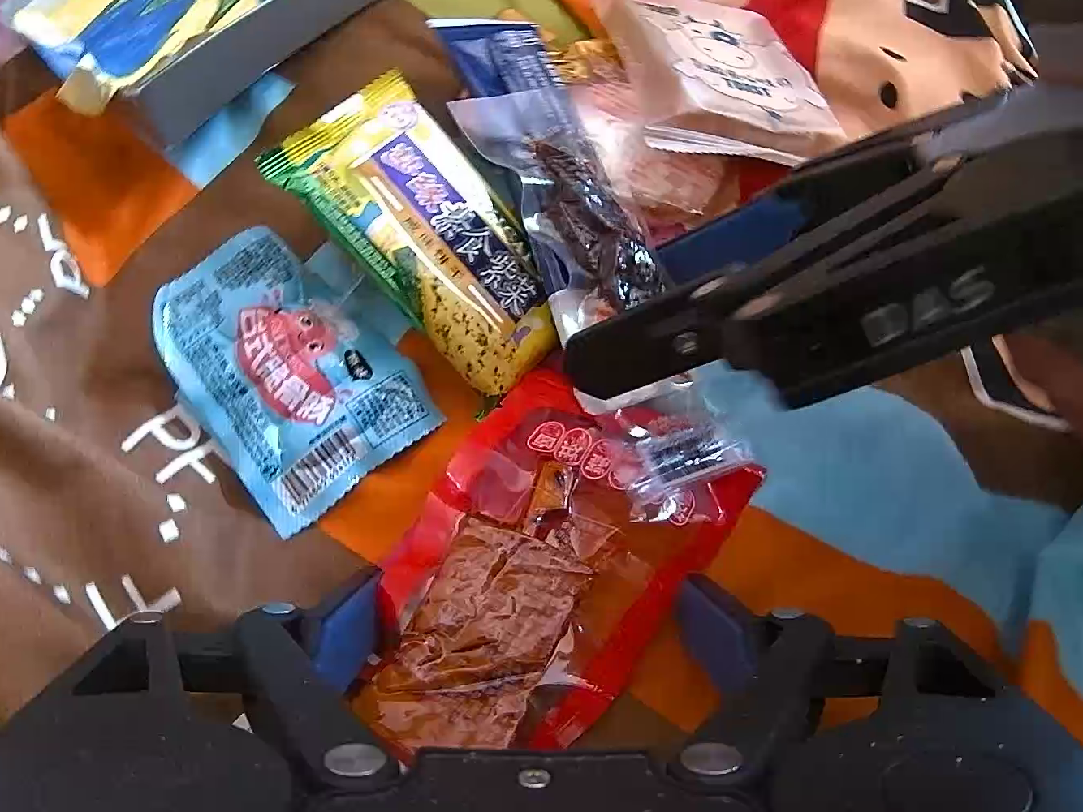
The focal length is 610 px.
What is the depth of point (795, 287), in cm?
9.2
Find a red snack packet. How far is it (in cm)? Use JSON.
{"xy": [529, 584], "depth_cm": 13.9}
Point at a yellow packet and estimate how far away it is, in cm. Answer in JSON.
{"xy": [381, 174], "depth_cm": 16.5}
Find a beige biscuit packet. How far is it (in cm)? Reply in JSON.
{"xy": [719, 87], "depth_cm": 20.2}
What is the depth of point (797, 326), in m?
0.087
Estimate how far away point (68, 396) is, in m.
0.147
